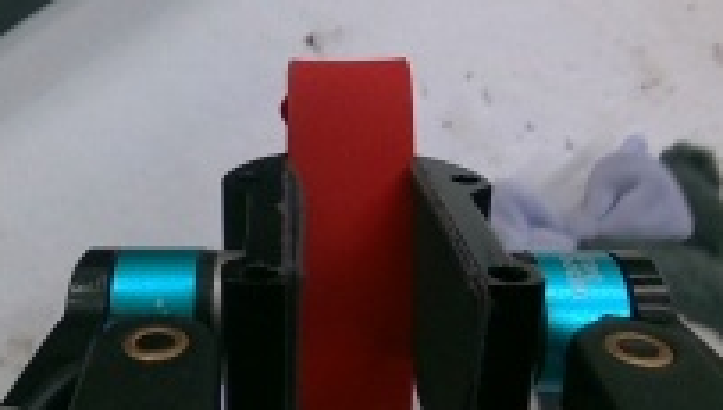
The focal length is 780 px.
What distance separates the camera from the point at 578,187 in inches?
9.92

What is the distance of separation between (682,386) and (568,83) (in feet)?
0.68

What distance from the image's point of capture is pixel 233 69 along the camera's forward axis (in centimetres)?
23.6

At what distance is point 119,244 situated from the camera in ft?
0.68

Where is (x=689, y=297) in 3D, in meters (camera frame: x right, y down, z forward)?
(0.071, 0.020, 0.180)

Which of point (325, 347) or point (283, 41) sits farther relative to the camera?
point (283, 41)

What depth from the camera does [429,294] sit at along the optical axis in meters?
0.10

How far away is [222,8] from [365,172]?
0.521 feet

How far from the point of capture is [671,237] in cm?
19.3

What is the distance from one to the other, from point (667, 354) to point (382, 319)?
0.04 m

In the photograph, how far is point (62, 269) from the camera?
20.2 cm

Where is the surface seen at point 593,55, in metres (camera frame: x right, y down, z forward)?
(0.078, -0.051, 0.272)

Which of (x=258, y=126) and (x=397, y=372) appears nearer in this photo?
(x=397, y=372)

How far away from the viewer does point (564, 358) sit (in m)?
0.08

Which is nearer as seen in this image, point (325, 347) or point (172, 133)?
point (325, 347)

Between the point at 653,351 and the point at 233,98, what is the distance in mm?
177

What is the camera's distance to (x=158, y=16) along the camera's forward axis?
23.6 cm

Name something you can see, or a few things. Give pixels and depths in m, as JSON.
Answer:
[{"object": "red strap", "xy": [347, 294], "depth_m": 0.102}]
